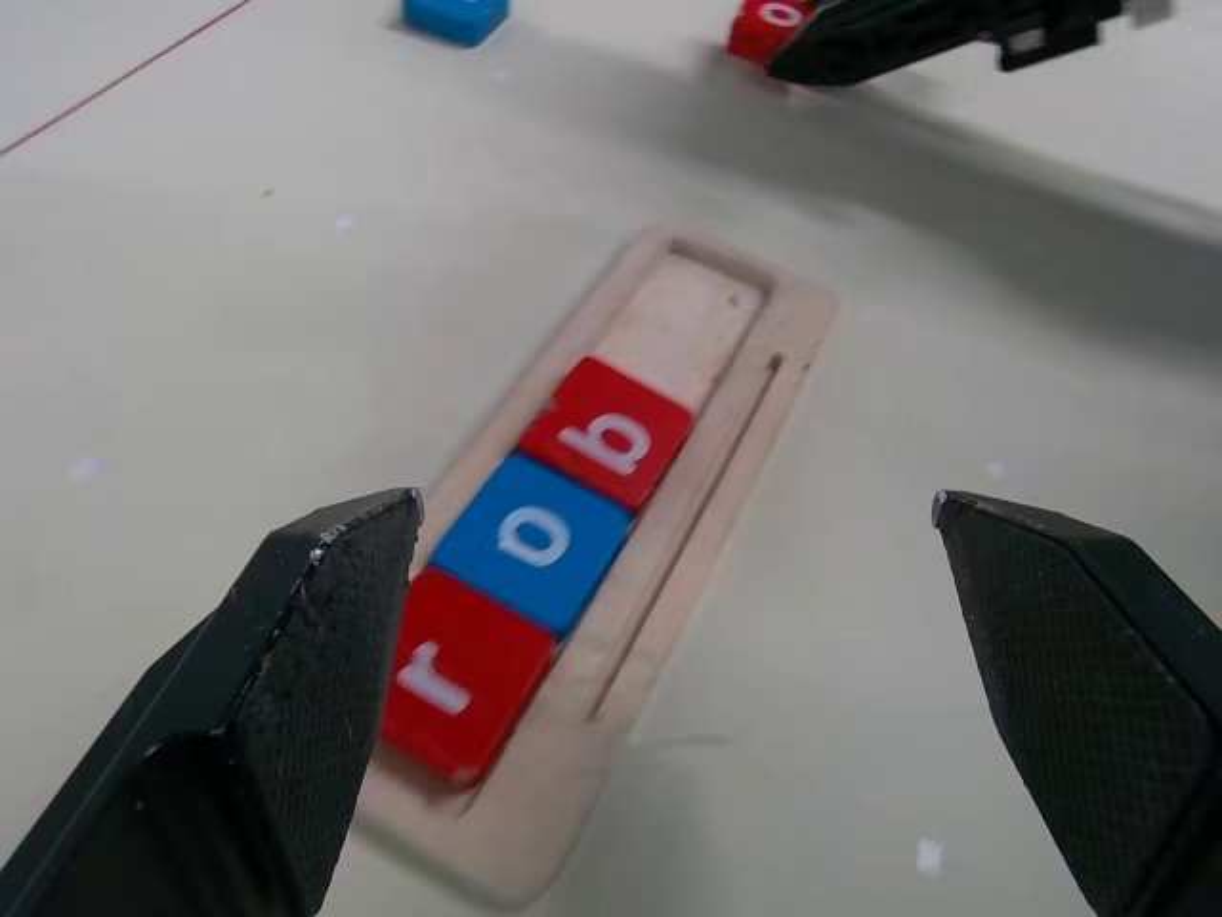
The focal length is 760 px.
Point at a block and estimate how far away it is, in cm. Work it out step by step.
Pixel: (537, 539)
Endpoints: (471, 503), (600, 578)
Size in pixels = sqrt((600 - 471)^2 + (578 - 503)^2) = 149 px
True size ≈ 3.1 cm
Depth = focal length * true size / size in pixels = 760 * 3.1 / 149 = 15.8 cm
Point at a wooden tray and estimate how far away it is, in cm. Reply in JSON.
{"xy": [718, 329], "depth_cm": 19.4}
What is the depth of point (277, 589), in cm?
6.8
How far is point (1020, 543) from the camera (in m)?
0.082
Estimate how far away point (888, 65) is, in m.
0.242
